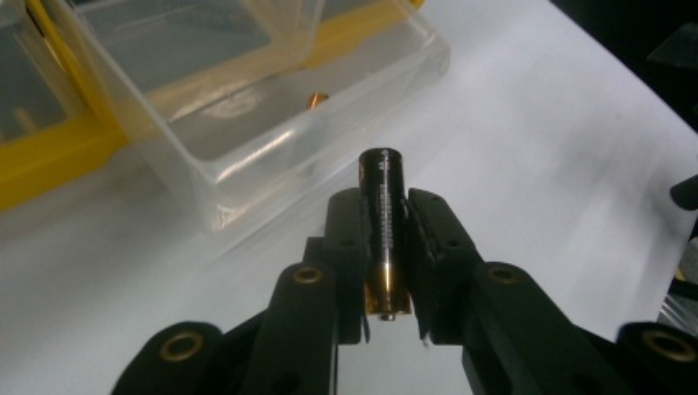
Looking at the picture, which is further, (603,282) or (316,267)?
(603,282)

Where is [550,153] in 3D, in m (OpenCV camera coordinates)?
(0.170, -0.037, 0.299)

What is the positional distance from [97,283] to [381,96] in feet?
0.509

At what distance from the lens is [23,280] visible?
6.24 inches

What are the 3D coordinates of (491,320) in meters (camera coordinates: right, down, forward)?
(0.024, 0.021, 0.060)

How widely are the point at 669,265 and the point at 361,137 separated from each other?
0.886 ft

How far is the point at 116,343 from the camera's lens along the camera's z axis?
159 millimetres

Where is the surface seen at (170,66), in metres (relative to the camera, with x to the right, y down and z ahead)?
(-0.105, -0.077, 0.209)

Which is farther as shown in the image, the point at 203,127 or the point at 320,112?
the point at 203,127

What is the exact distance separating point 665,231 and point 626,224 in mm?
44

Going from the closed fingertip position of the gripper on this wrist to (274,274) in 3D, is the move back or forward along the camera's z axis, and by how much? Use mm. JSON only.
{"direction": "forward", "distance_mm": 80}

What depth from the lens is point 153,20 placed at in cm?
22.0

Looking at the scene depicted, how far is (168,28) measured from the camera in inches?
8.67

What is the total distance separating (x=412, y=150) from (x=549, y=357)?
0.216m

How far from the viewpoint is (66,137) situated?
0.167 metres

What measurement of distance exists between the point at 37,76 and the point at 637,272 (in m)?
0.392

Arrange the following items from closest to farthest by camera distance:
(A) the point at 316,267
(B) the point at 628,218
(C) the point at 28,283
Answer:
(A) the point at 316,267, (C) the point at 28,283, (B) the point at 628,218

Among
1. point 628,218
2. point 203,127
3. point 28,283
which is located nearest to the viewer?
point 28,283

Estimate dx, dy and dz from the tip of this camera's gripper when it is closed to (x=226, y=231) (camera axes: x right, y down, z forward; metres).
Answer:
(-0.076, 0.011, 0.081)

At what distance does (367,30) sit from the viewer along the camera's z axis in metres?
0.273

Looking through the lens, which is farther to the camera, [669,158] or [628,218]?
[669,158]

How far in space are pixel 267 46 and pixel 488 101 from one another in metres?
0.188

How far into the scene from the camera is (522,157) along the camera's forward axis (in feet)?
0.946

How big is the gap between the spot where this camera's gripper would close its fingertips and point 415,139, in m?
0.162

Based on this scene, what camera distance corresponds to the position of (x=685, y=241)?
0.304m

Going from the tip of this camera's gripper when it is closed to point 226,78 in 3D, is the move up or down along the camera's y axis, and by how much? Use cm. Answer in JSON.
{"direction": "up", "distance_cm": 7.8}

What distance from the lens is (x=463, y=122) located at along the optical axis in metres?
0.285
